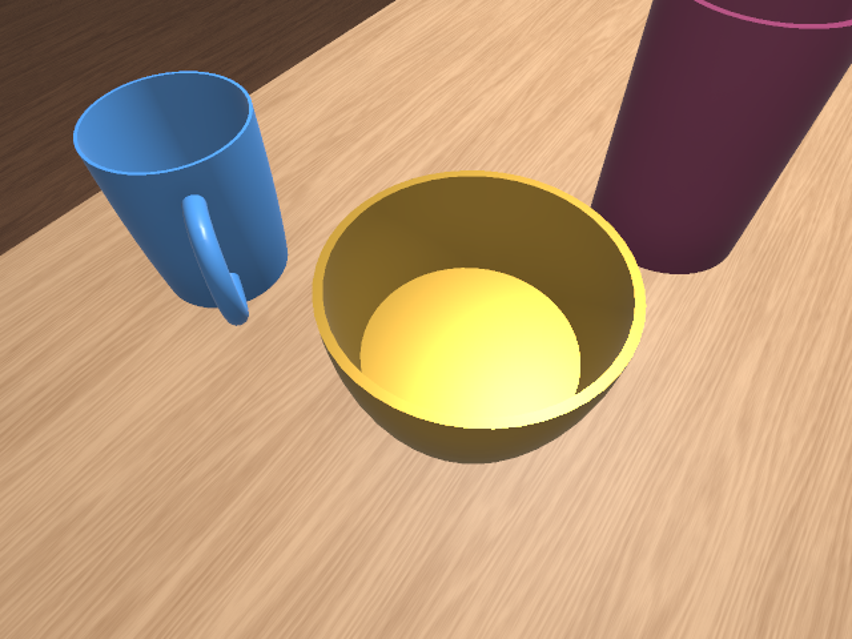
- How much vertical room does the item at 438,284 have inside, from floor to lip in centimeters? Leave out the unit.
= 5.5
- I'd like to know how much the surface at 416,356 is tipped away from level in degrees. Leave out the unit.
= 0
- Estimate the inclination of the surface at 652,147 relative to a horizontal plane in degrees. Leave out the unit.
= 90
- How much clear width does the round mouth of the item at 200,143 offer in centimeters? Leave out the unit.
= 7.2
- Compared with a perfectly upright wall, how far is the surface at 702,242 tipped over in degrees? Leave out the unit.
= 0
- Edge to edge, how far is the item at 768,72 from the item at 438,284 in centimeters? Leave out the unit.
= 4.3
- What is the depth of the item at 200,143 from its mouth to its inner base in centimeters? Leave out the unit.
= 8.8
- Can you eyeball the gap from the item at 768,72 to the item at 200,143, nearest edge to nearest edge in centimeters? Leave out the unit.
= 17.5
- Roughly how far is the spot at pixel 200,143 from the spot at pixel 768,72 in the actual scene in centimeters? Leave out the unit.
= 26.3
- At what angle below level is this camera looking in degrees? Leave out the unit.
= 54
